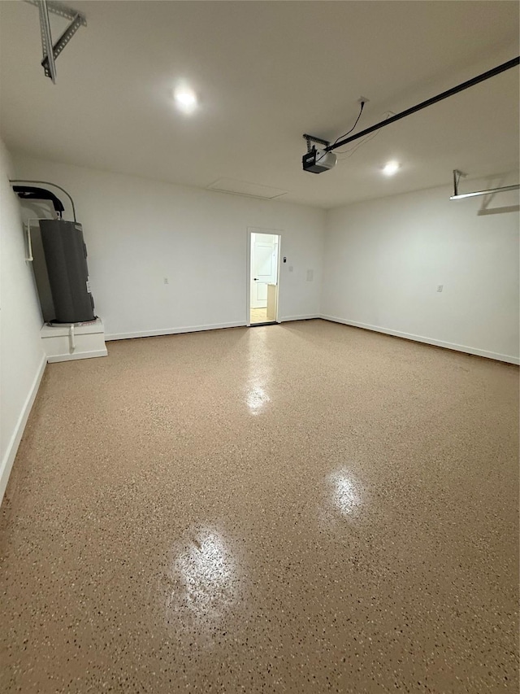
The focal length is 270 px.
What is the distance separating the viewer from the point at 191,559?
1271 mm

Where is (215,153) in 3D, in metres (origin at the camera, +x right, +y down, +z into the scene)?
(-0.53, -2.30, 3.22)

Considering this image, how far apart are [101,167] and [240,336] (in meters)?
3.30

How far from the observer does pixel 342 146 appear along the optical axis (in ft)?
9.72

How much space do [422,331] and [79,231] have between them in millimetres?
5688

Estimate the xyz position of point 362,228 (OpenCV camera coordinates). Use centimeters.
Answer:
(214, -247, 564)

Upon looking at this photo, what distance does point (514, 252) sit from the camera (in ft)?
12.4

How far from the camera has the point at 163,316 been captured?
5.04 meters

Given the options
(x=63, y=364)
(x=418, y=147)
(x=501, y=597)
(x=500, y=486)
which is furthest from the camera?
(x=63, y=364)

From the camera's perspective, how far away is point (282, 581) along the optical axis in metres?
1.20

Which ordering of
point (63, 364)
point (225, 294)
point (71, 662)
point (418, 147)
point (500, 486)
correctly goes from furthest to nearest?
point (225, 294) → point (63, 364) → point (418, 147) → point (500, 486) → point (71, 662)

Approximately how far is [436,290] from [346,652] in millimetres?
5024

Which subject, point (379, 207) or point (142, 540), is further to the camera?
point (379, 207)

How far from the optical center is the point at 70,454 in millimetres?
1950

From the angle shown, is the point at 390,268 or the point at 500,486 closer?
the point at 500,486

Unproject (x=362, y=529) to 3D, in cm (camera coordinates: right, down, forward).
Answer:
(55, 97, 145)

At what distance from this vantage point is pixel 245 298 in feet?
19.0

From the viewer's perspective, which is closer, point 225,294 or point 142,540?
point 142,540

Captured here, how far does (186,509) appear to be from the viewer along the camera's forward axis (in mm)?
1535

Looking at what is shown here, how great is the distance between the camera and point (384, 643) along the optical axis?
3.29 feet

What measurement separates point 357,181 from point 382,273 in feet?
6.31

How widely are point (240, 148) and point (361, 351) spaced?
3.29 meters

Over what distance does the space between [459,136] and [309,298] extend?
4.15m
